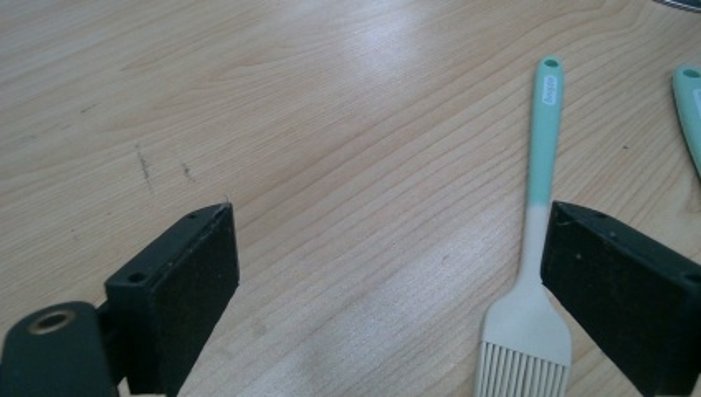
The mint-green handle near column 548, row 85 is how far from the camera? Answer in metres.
0.198
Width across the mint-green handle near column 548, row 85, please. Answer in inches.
0.5
